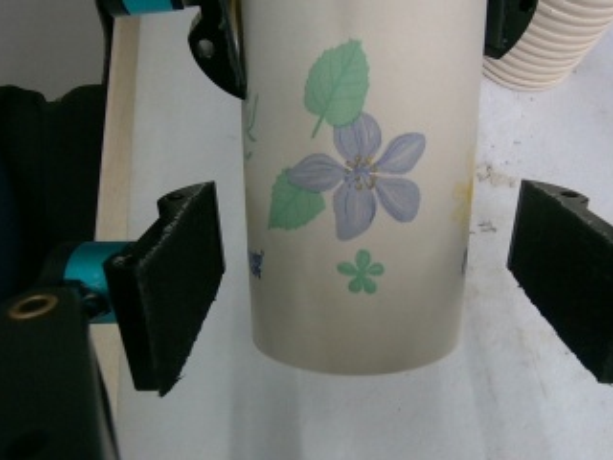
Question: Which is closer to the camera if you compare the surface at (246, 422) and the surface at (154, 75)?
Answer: surface at (246, 422)

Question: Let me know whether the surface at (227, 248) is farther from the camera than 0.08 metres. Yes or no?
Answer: yes

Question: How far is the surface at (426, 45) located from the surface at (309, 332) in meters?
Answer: 0.056

